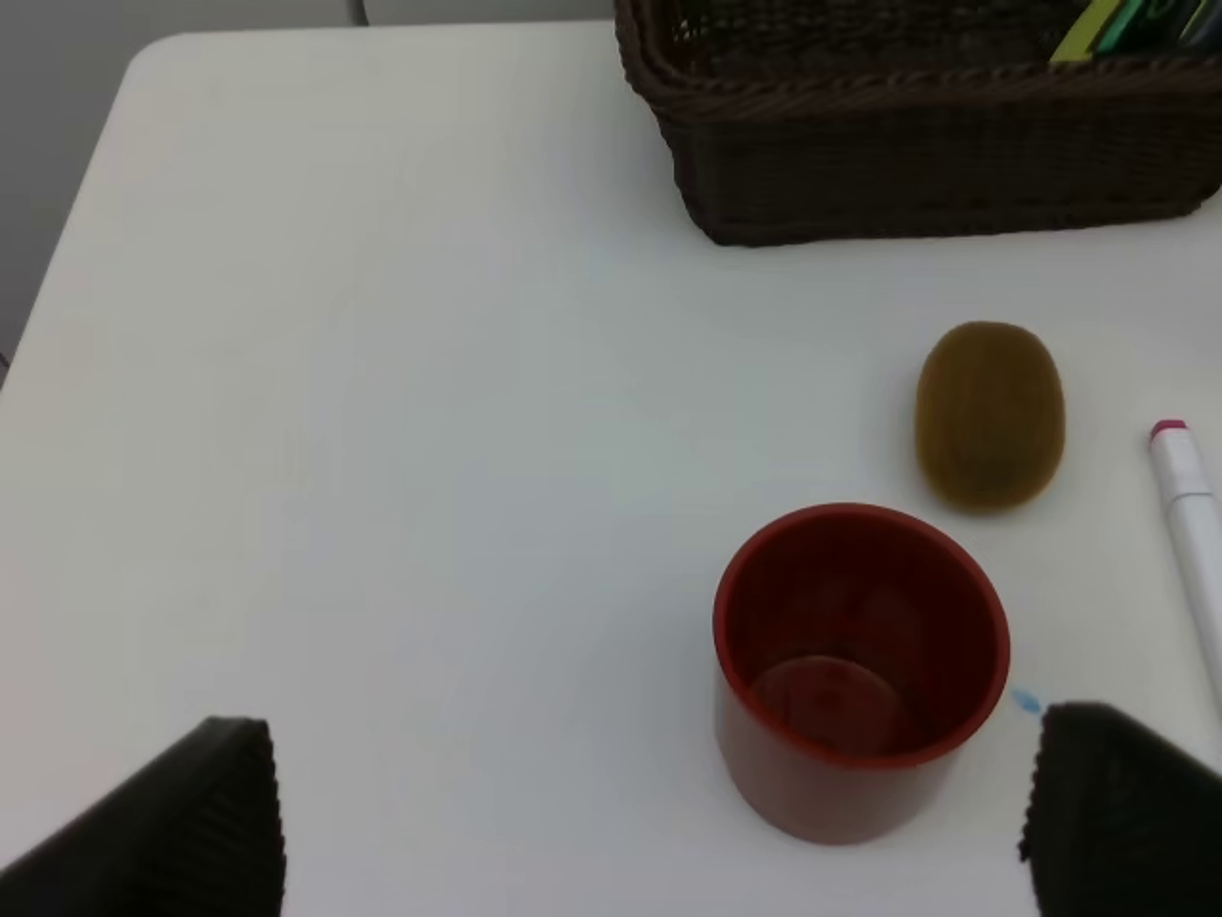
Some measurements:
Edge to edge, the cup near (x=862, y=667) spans 7.8 cm.
